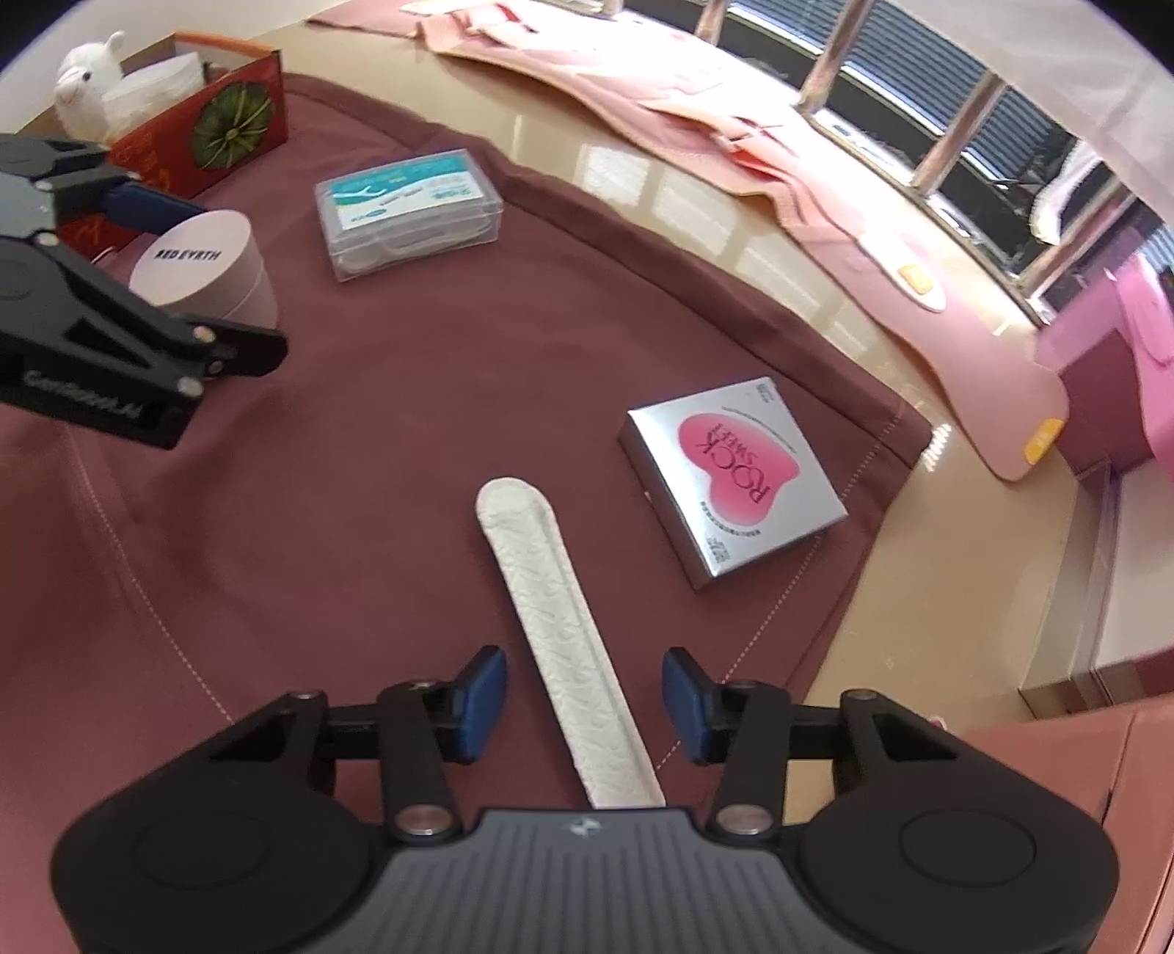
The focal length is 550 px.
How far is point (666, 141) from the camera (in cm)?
29.3
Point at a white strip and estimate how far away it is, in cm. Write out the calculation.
Position in the image: (519, 525)
Edge pixels: (535, 659), (599, 634)
Size in the image = √((599 − 535)² + (659 − 634)²) = 69 px
Physical size ≈ 2.0 cm
Distance from the camera = focal length × physical size / size in the image = 550 × 2.0 / 69 = 15.9 cm
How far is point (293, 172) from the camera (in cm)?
22.8
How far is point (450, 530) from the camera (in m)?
0.18
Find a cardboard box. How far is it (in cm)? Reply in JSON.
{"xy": [205, 157], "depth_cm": 20.3}
